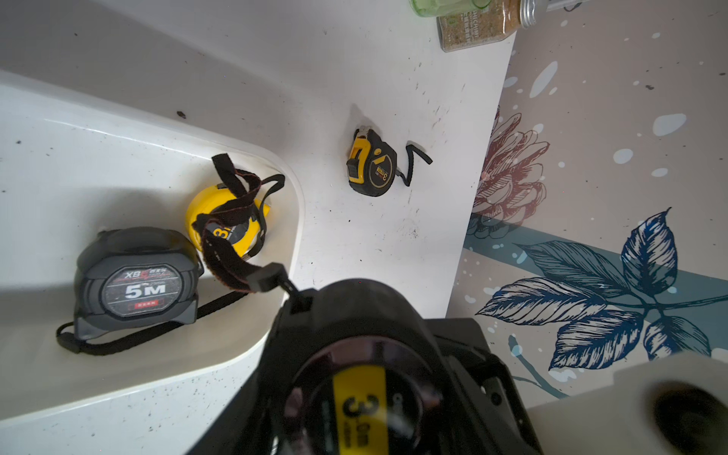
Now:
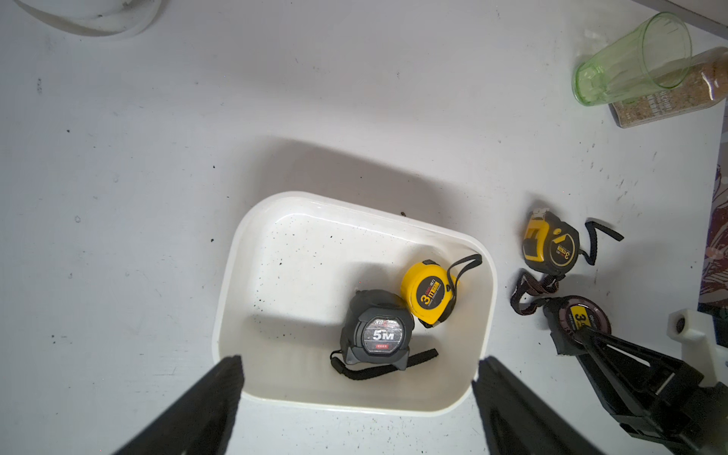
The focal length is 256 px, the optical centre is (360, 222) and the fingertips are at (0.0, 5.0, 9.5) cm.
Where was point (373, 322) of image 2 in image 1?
[120, 277]
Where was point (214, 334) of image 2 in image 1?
out of view
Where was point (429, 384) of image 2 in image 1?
[234, 327]
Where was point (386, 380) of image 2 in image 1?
[168, 339]
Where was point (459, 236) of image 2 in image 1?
[258, 152]
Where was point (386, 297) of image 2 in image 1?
[149, 238]
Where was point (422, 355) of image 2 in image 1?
[222, 299]
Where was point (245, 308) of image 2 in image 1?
out of view
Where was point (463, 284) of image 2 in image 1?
[273, 211]
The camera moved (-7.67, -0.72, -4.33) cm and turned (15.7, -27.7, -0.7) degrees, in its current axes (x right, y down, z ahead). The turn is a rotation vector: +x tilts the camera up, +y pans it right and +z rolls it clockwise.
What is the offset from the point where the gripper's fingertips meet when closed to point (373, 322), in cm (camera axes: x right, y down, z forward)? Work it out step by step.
In image 1: (120, 277)
Lens distortion: small
With the camera's turn undone = (120, 277) rotated by (-15.7, 27.7, 0.7) degrees = (279, 330)
Parallax in x = 279 - 373 = -94 px
Pixels from centre = 279 - 360 = -81 px
Depth = (focal length × move right - pixels from centre × move ahead) / parallax = (256 × (-7.67) - (-81) × (-4.33)) / (-94) = (-1963.52 - 350.73) / (-94) = -2314.25 / (-94) = 24.6 cm
Right of the camera ≈ 1.3 cm
Down from the camera ≈ 9.0 cm
From the fingertips = (right, down, depth) - fingertips = (1.3, 9.0, 24.6) - (0.0, 5.0, 9.5) = (1.3, 4.0, 15.1) cm
Between the fingers? no
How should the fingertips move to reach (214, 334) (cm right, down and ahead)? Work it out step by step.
In image 1: out of view, so can't triangulate
Depth ≈ 19.7 cm
Right of the camera ≈ -11.2 cm
Down from the camera ≈ 8.1 cm
From the fingertips = (right, down, depth) - fingertips = (-11.2, 8.1, 19.7) - (0.0, 5.0, 9.5) = (-11.2, 3.1, 10.2) cm
Between the fingers? no
